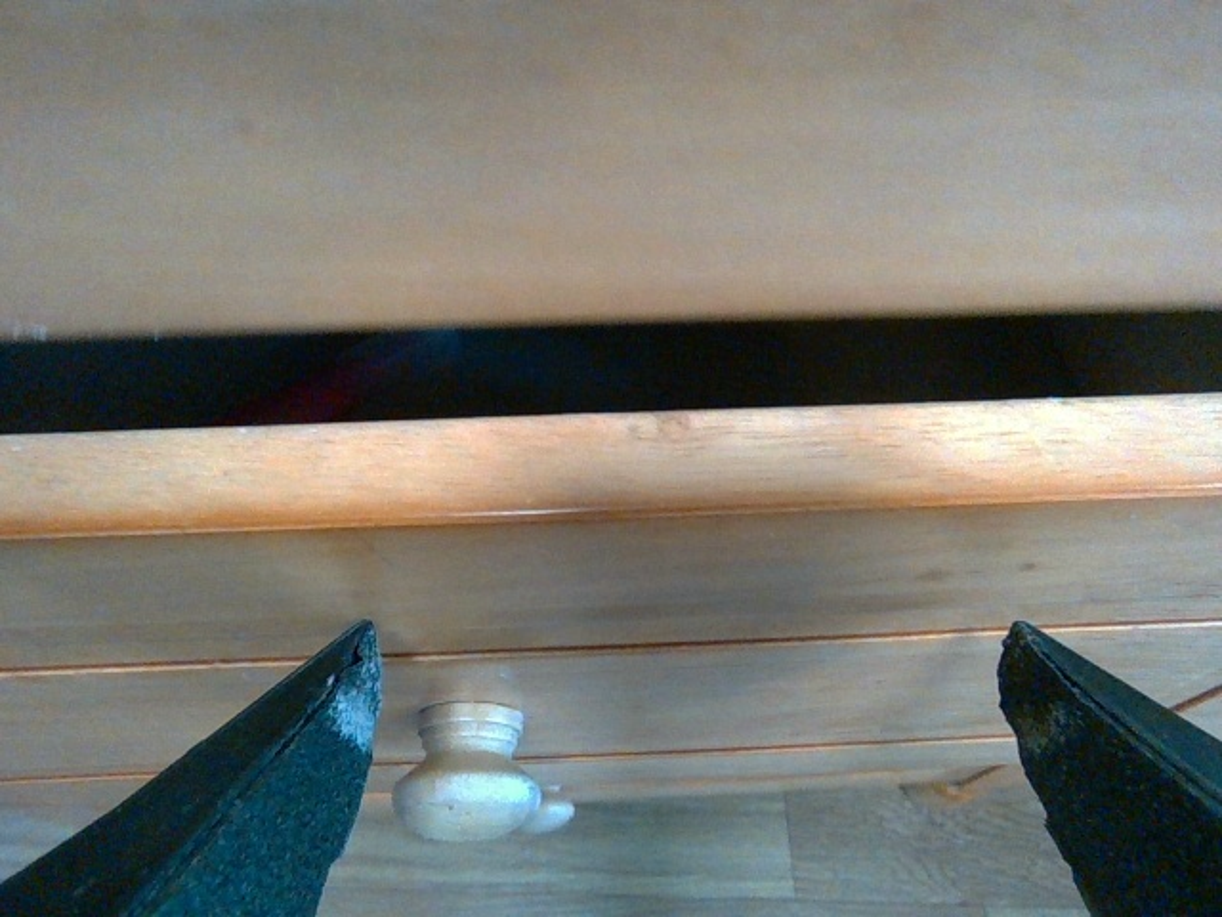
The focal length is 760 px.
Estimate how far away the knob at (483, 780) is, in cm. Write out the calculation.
True size ≈ 2.0 cm
Opposite edges: (483, 702), (483, 839)
Size in the image = 839 - 702 = 137 px
Depth = focal length × true size / size in the image = 760 × 2.0 / 137 = 11.1 cm
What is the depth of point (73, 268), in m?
0.072
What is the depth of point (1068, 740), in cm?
8.4
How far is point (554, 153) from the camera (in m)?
0.064
